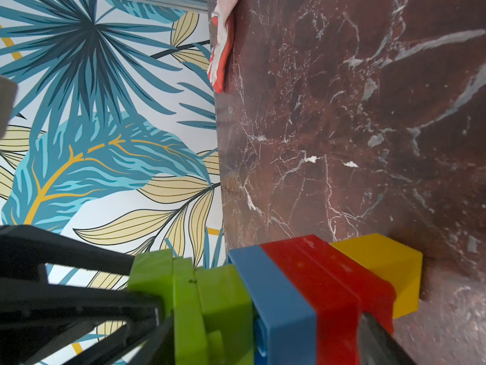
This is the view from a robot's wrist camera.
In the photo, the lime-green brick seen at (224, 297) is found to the left of the gripper.
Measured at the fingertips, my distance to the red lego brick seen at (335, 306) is three centimetres.
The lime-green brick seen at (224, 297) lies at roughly ten centimetres from the camera.
